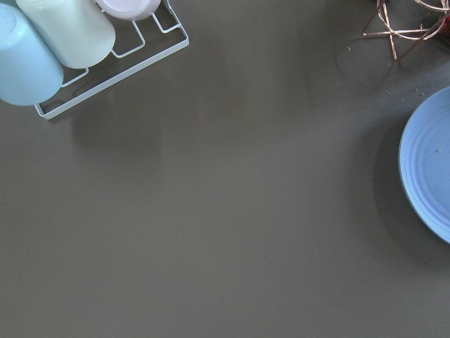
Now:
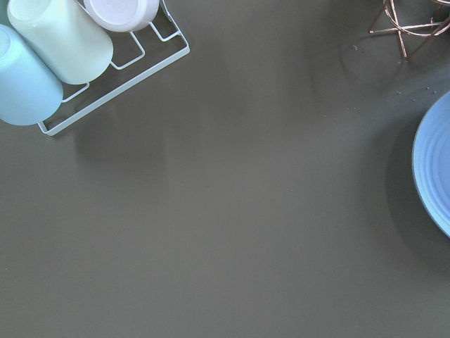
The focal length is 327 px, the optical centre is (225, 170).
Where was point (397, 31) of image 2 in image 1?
[389, 35]
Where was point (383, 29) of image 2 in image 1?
[376, 32]
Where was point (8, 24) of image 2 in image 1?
[15, 5]
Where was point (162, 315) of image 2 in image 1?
[152, 300]
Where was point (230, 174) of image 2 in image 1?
[224, 165]
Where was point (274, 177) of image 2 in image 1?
[266, 169]
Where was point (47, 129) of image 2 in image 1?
[44, 112]
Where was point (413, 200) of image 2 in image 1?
[398, 195]
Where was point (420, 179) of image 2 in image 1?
[406, 175]
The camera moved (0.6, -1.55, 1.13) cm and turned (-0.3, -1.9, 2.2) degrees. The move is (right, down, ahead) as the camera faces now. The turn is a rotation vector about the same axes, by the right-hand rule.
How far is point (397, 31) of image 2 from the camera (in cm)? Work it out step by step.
Same point in image 1: (389, 35)
Lens distortion: small
With the camera's turn undone = (389, 35) rotated by (0.3, 1.9, -2.2) degrees = (398, 24)
Parallax in y = 24 - 31 = -7 px, too small to triangulate
Depth ≈ 44.4 cm
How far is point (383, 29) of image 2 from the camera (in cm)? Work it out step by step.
Same point in image 1: (376, 32)
Lens distortion: small
With the camera's turn undone = (376, 32) rotated by (0.3, 1.9, -2.2) degrees = (384, 22)
Parallax in y = 22 - 29 = -7 px, too small to triangulate
Depth ≈ 44.4 cm
